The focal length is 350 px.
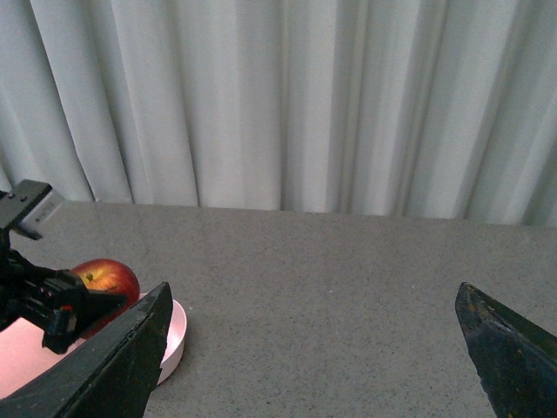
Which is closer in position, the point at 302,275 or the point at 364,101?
the point at 302,275

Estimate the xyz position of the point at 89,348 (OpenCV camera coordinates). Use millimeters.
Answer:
(-40, 28, 72)

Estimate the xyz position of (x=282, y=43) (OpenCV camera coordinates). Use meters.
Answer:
(0.006, -0.289, 0.585)

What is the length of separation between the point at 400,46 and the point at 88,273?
22.07 inches

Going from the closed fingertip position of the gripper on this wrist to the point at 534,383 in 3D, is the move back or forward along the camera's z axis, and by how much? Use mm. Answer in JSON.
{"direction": "back", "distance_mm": 27}

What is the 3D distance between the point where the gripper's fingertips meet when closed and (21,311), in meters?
0.281

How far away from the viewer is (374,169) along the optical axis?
0.693 metres

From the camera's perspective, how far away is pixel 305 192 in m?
0.722

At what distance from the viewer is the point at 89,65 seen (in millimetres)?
594

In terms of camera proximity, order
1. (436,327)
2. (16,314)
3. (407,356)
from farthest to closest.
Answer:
(436,327), (407,356), (16,314)

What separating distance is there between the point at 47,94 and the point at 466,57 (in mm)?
742

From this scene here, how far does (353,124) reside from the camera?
667 mm

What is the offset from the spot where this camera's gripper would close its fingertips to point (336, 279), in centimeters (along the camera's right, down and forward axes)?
(8.2, 8.1, 43.9)

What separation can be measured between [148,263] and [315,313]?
0.290 meters

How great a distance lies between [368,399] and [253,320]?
0.172 m

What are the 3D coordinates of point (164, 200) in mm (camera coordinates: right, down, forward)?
(-245, -27, 739)

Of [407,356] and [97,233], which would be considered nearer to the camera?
[407,356]

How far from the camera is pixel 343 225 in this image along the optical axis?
0.681 metres

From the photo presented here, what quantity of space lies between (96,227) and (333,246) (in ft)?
1.500

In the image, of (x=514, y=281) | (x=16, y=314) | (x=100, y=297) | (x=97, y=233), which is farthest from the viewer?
(x=97, y=233)

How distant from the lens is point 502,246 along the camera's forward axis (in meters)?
0.622

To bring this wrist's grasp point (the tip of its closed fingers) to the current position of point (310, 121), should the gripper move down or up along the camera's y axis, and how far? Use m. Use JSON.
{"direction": "up", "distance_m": 0.193}

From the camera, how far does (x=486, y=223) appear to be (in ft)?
2.251

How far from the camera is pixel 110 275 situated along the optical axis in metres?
0.366

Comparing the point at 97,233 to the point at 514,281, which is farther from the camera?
the point at 97,233

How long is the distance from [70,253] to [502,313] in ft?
2.189

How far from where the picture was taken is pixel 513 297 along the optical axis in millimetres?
509
